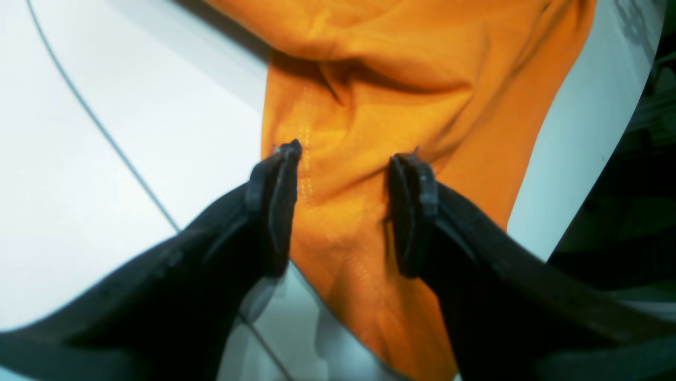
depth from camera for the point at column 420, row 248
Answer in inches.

~3.2 inches.

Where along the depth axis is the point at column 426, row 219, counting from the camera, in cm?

~7.5 centimeters.

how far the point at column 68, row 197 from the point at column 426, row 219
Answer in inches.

~4.2 inches.

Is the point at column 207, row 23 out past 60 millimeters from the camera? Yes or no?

Yes.

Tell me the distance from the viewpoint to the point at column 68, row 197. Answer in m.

~0.086 meters.

